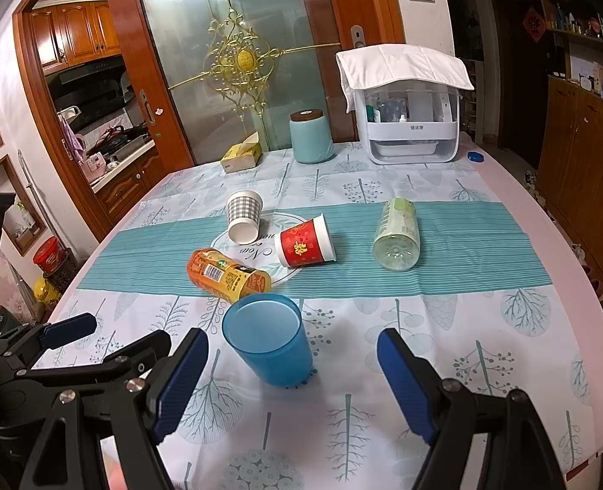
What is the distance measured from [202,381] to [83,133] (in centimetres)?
225.3

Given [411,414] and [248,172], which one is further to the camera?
[248,172]

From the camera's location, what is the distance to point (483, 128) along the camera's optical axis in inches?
93.52

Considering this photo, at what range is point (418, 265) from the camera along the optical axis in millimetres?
357

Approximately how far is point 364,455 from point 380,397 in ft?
0.21

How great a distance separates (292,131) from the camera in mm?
656

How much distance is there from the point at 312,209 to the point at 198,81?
25.45 inches

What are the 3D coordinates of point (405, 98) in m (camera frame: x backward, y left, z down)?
(-0.525, -0.251, -0.354)

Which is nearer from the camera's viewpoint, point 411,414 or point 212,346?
point 411,414

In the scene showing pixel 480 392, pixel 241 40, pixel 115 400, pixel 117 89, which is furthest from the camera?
pixel 117 89

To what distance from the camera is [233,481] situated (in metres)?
0.18

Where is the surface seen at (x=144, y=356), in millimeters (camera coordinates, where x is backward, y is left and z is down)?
(-118, 87, 61)

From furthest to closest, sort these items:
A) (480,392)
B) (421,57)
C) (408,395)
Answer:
(421,57), (480,392), (408,395)

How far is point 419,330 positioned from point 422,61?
55.3 centimetres

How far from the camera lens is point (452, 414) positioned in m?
0.06

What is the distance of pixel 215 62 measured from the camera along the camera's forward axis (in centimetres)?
67.8

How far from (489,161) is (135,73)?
3.953ft

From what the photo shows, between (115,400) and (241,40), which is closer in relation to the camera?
(115,400)

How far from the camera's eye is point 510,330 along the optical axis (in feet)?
0.79

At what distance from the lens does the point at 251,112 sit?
2.592 feet

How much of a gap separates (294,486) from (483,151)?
889mm

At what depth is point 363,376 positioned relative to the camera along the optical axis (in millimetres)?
253

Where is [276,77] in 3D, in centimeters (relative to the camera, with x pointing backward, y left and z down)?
(-70.9, 7.4, -53.5)
